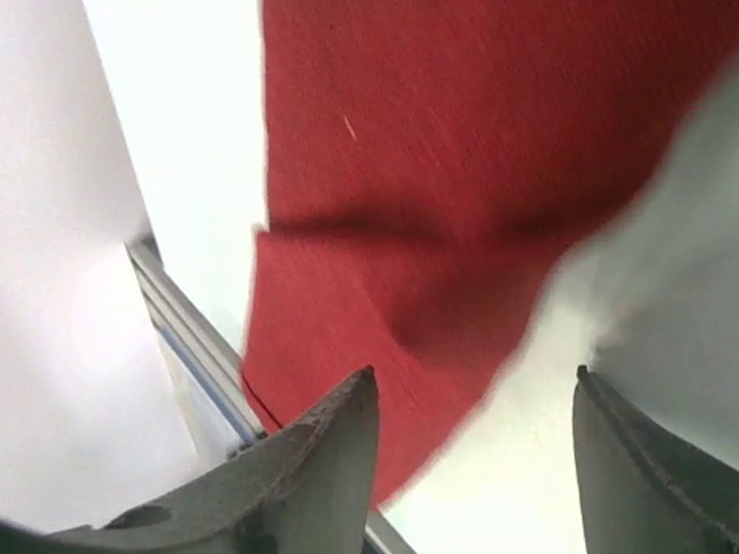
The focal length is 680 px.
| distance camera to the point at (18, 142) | 47.5 cm. |
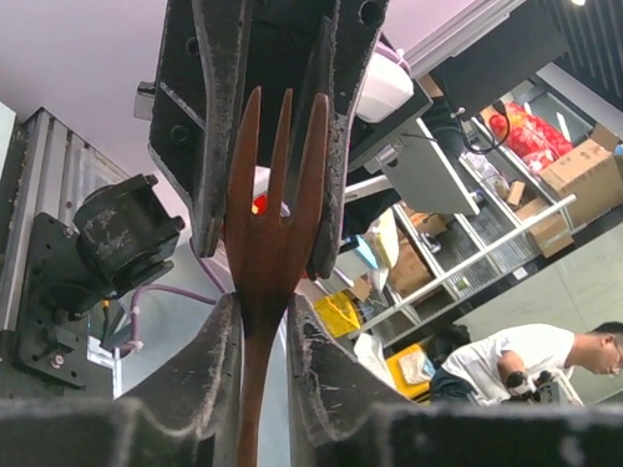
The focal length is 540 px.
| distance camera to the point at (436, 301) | 471.7 cm. |
